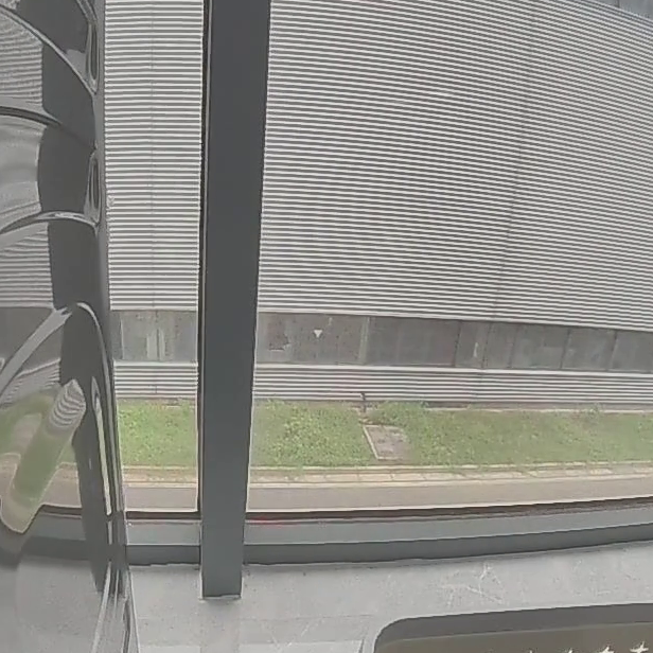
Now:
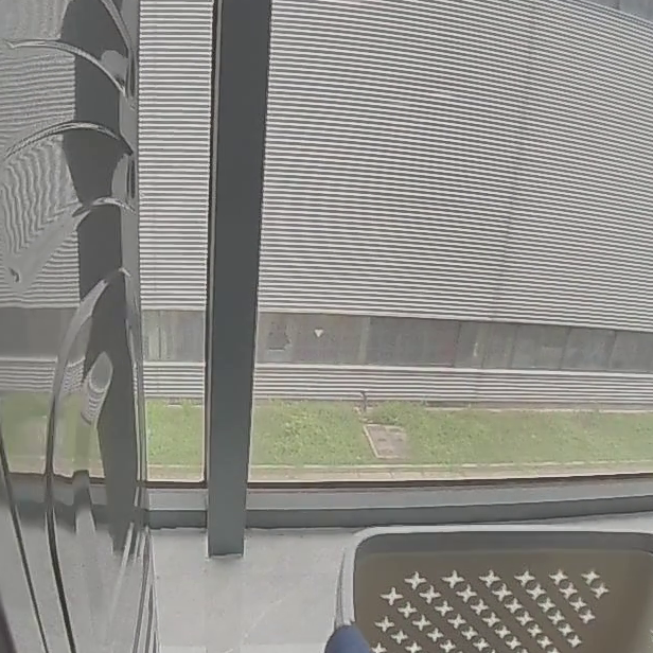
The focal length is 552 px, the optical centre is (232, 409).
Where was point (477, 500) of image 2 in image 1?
[494, 530]
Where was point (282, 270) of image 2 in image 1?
[284, 270]
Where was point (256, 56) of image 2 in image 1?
[252, 37]
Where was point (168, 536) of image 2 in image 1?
[156, 574]
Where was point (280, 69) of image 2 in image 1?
[277, 66]
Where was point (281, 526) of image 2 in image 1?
[282, 563]
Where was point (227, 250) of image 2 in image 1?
[222, 249]
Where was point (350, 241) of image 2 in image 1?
[359, 249]
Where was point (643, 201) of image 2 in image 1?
out of view
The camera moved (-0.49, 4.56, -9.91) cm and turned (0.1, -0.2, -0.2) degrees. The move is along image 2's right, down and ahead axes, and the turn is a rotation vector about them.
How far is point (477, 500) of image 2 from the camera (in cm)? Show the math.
In image 1: (494, 530)
Lens distortion: too large to triangulate
Estimated depth: about 107.9 cm
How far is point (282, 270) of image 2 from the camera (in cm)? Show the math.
In image 1: (284, 270)
Lens distortion: small
Corrected for the turn = (284, 270) rotated by (-0.1, 0.2, 0.2) degrees = (286, 271)
Parallax in x = 286 - 282 = 4 px, too small to triangulate
Estimated depth: about 93.1 cm
